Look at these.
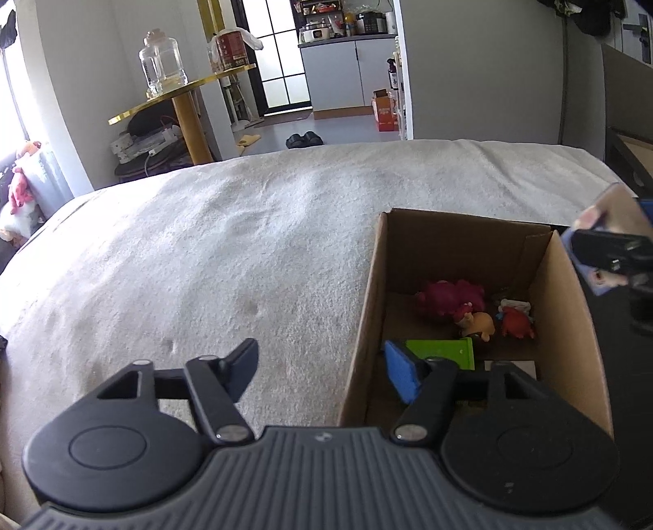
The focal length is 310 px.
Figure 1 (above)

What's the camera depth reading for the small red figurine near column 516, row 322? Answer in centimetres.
20.1 cm
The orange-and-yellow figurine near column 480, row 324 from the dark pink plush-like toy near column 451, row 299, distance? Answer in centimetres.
3.2 cm
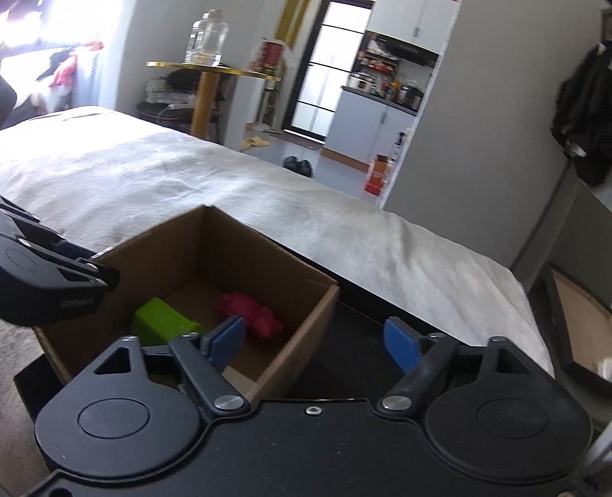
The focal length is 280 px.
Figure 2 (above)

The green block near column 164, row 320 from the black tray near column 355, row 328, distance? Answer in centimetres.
20.5 cm
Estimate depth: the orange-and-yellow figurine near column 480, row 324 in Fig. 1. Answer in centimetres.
20.0 cm
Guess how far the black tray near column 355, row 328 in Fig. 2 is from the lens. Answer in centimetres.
31.3 cm
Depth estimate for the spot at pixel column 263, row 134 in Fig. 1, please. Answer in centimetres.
242.0 cm
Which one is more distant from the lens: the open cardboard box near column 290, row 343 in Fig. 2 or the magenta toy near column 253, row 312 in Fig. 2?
the magenta toy
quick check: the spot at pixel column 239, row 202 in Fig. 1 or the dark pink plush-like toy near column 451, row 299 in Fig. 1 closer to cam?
the dark pink plush-like toy near column 451, row 299 in Fig. 1
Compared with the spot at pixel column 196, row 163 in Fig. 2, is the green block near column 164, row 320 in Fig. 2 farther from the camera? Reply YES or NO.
NO
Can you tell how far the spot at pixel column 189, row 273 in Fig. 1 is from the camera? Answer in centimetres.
37.3 cm
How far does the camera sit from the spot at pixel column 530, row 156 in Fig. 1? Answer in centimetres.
50.0 cm
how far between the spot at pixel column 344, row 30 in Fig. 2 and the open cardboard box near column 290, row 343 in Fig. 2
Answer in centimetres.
334.4 cm
